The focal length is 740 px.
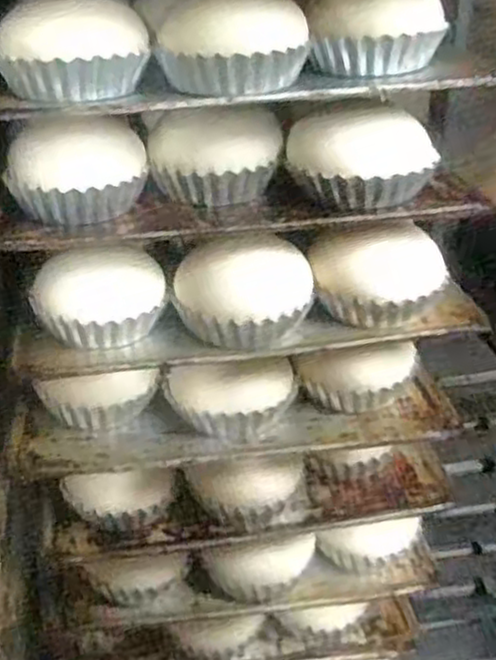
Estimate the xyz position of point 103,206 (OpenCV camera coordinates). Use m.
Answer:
(-0.096, -0.082, 0.473)

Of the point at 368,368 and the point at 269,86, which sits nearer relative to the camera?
the point at 269,86

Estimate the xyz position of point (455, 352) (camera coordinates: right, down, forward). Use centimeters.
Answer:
(36.6, 3.5, 136.0)

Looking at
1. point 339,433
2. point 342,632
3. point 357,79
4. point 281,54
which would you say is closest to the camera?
point 281,54

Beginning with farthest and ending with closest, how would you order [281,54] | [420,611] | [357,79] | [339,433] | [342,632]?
[420,611], [342,632], [339,433], [357,79], [281,54]

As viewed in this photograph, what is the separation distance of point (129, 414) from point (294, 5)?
0.312 metres

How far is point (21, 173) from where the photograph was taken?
464 millimetres

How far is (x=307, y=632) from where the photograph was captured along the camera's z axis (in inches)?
27.15

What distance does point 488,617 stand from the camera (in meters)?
1.545

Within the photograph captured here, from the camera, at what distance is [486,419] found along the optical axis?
1421 mm

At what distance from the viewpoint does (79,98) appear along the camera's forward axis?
0.429m

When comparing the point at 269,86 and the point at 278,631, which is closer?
the point at 269,86

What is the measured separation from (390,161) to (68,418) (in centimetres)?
29.4

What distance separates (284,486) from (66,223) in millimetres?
265

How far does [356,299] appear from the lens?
51.4 centimetres

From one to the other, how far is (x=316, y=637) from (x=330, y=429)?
22.8 centimetres

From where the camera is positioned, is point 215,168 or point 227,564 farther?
point 227,564

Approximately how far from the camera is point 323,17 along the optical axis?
1.539 ft

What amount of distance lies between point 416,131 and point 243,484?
0.934 ft

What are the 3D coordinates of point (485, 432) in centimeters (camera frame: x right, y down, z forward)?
(43.8, 18.5, 144.0)

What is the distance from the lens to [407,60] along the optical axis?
18.87 inches

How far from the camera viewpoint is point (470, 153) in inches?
59.73

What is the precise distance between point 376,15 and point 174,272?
0.216m
